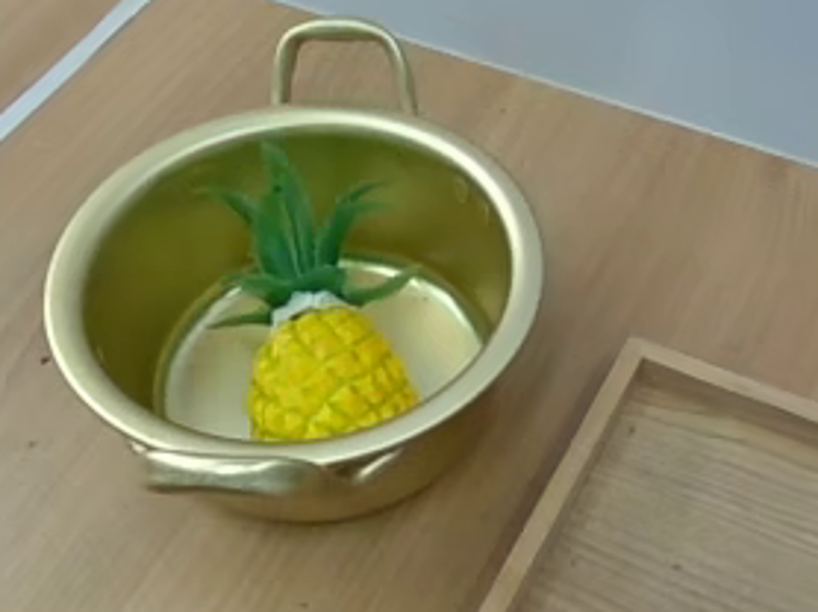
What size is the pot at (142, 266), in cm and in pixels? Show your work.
Real span ≈ 15.7 cm
Edges: (174, 140), (441, 468)
Apparent span = √((441 - 174)² + (468 - 140)²) = 423 px
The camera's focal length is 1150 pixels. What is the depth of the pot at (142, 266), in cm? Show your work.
Distance from the camera = focal length × real span / apparent span = 1150 × 15.7 / 423 = 42.7 cm
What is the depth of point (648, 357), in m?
0.43
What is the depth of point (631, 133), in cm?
53.6
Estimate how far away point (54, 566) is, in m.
0.40
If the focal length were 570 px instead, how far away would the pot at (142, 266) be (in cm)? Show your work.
Distance from the camera = focal length × real span / apparent span = 570 × 15.7 / 423 = 21.2 cm
